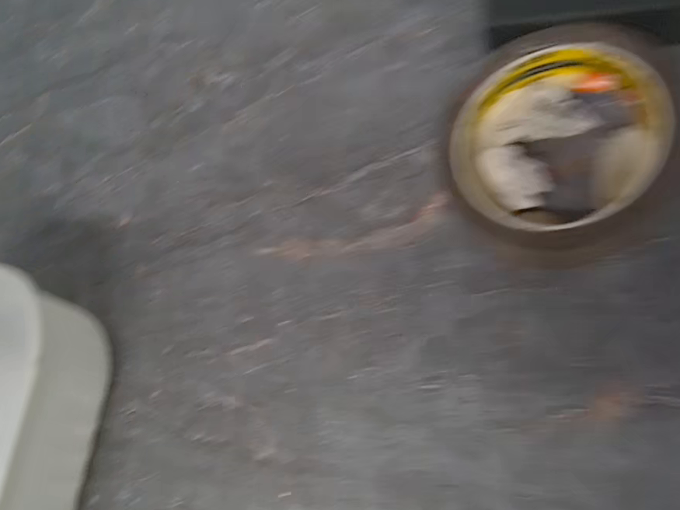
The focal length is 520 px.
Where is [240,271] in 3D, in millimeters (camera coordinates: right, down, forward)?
(-59, 10, 302)

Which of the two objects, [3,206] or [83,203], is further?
[3,206]

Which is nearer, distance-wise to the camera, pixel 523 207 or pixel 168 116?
pixel 523 207

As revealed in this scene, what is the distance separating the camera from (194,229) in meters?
0.323

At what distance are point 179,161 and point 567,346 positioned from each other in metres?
0.253

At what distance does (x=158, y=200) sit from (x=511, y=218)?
0.222 meters

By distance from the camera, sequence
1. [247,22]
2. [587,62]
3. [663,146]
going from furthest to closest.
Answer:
[247,22]
[587,62]
[663,146]

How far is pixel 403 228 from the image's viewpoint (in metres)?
0.275

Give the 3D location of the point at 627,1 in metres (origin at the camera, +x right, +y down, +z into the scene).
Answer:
(0.124, -0.102, 0.244)

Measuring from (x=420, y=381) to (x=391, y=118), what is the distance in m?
0.136

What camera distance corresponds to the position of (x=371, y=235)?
280 millimetres

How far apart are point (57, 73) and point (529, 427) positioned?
16.65 inches

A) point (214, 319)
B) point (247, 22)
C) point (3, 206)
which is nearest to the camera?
point (214, 319)

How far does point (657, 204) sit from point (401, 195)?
0.376 ft

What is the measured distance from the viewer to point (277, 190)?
1.019 feet

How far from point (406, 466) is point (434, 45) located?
0.691 feet

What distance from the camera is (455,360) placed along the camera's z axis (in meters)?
0.245

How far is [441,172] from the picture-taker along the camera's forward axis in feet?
0.846

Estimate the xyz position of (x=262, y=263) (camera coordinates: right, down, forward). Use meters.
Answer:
(-0.046, 0.005, 0.298)

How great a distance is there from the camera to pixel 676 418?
210 millimetres

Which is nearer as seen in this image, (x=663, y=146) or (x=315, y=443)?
(x=663, y=146)

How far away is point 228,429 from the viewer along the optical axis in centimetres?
27.4

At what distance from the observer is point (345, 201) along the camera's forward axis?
29.2 centimetres
